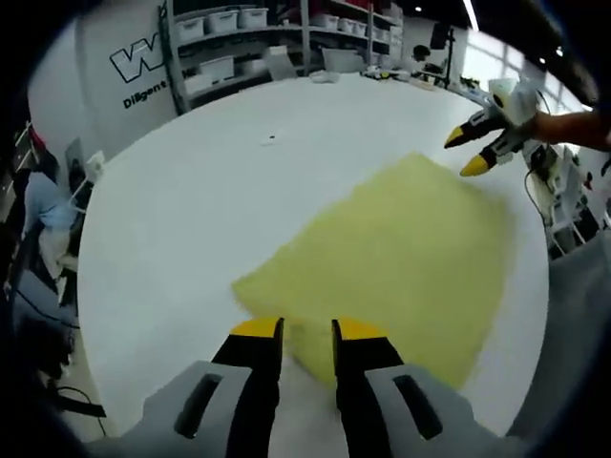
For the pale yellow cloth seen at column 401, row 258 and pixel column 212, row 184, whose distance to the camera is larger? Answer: pixel column 212, row 184
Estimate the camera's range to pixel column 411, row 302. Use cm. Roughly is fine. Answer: approx. 16 cm
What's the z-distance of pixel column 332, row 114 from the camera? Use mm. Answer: approx. 457 mm
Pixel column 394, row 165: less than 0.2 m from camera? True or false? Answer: false
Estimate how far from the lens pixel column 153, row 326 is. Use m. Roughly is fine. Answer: approx. 0.15 m
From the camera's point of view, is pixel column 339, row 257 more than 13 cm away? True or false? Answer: true
